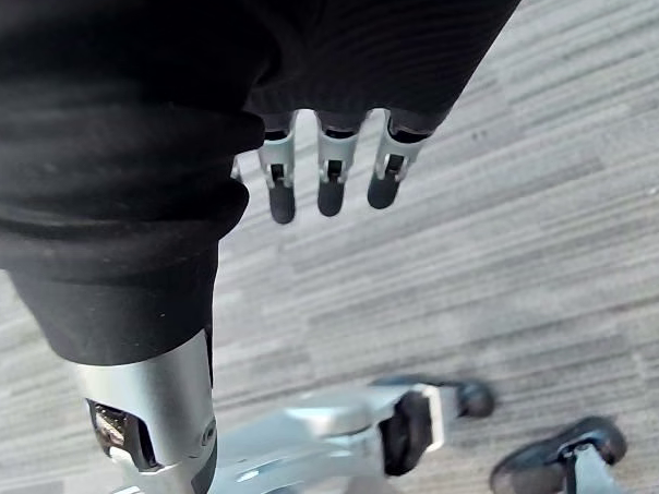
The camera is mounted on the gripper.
which nearer pixel 48,318 vs pixel 512,135 ... pixel 48,318
which nearer pixel 392,301 vs pixel 381,56 ... pixel 381,56
which nearer pixel 355,408 vs pixel 63,287 ... pixel 63,287
estimated 3D distance, pixel 392,301 to pixel 355,408 ... 12.1 inches
pixel 261,405 depth ... 24.7 inches
est. distance pixel 261,405 to pixel 48,318 ... 25.4 inches
range pixel 512,135 to pixel 381,56 ... 24.8 inches
